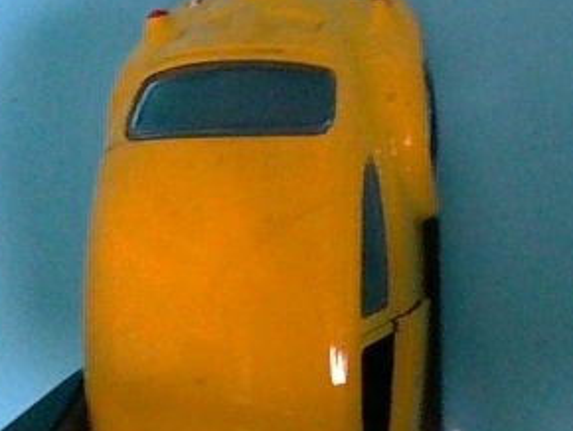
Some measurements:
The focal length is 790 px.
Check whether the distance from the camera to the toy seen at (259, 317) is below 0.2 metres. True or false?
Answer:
true
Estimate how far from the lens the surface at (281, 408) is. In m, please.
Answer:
0.083
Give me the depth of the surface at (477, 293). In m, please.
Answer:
0.119
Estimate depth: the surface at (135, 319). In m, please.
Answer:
0.087
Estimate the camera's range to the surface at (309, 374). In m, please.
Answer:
0.082
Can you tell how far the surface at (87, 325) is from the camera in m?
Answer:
0.090
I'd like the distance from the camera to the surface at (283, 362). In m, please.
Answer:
0.083
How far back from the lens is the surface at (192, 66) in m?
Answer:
0.095
